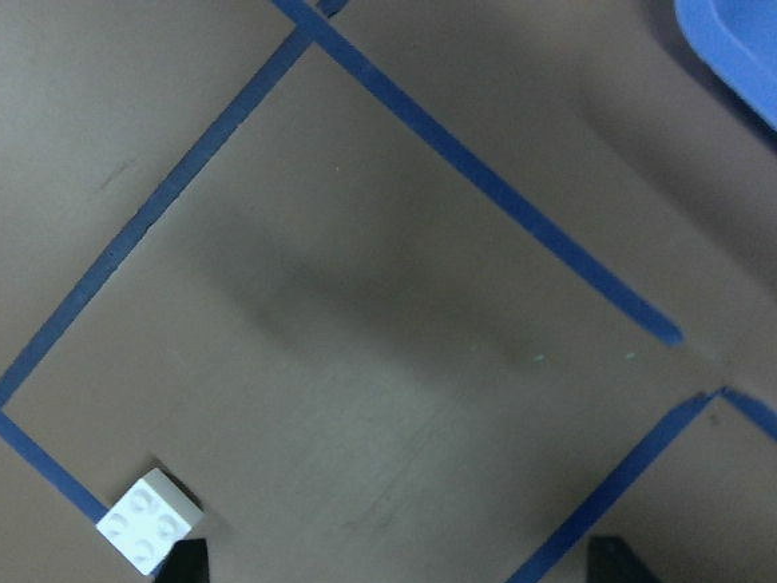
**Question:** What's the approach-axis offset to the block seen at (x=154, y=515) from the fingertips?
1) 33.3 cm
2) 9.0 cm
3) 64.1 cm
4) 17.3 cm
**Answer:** 2)

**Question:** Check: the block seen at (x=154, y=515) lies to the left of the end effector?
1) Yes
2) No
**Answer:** 1)

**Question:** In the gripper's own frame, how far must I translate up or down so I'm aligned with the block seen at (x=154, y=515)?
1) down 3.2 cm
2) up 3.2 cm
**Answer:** 1)

